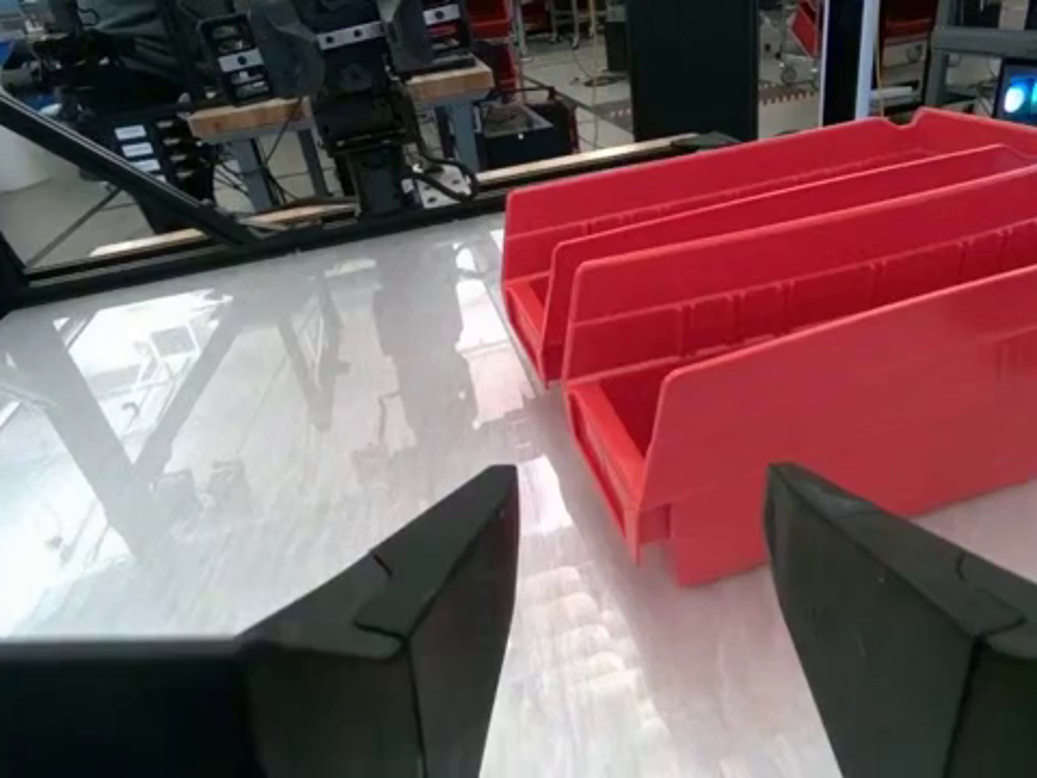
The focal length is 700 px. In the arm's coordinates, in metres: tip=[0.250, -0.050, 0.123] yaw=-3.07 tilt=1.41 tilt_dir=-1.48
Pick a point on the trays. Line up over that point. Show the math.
Trays: at (904, 325)
Going straight down, the gripper lands: below the picture
Error right in the picture ≈ 0.092 m
Error up in the picture ≈ 0.122 m
Picture right, in the arm's axes = (cos(yaw), sin(yaw)) = (cos(-3.07), sin(-3.07)) = (-0.997, -0.072)
Picture up, in the arm's axes = (-sin(yaw), cos(yaw)) = (0.072, -0.997)
Move = error right · picture right + error up · picture up = 0.092 · (-0.997, -0.072) + 0.122 · (0.072, -0.997) = (-0.083, -0.128) m
Goal = tip + move = (0.250, -0.050) + (-0.083, -0.128) = (0.167, -0.178) m
Length of the move = √((-0.083)² + (-0.128)²) = 0.153 m
Lined up before moving (within 0.02 m)? 0.153 ≥ 0.02, so no
